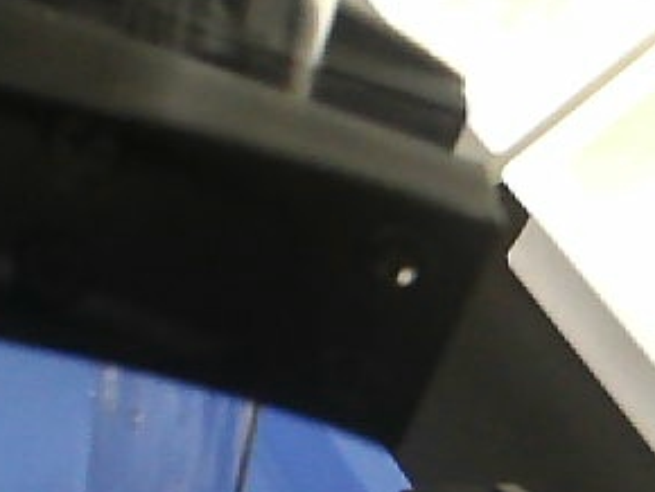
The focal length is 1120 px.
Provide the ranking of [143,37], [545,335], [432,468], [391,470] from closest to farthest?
[143,37] < [391,470] < [432,468] < [545,335]

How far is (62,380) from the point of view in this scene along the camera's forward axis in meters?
0.370

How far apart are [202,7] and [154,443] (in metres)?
0.046

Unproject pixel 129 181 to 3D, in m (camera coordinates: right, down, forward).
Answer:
(-0.013, -0.004, 0.072)

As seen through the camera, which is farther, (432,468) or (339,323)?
(432,468)

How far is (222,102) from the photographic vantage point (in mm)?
75

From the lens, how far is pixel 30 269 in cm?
7.4

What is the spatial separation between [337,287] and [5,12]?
2.9 centimetres

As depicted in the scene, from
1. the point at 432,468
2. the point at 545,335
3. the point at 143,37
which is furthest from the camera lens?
the point at 545,335

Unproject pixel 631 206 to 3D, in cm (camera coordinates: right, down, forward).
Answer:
(12.2, -1.5, 47.9)

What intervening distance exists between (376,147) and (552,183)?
12.99 inches

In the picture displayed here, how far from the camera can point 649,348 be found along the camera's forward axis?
380 mm

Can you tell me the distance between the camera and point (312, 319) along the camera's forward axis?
8.0cm

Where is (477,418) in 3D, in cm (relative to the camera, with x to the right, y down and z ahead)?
(5.4, 6.3, 41.6)

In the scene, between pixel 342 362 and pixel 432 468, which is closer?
pixel 342 362

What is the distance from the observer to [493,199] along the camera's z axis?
0.082 metres

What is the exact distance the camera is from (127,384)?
10.8 centimetres

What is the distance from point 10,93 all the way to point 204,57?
0.032 metres

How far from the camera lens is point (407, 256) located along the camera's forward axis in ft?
0.262

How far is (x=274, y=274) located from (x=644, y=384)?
1.155ft

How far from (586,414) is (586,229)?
78 mm

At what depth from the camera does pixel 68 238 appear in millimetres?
73

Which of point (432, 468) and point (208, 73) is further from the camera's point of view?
point (432, 468)
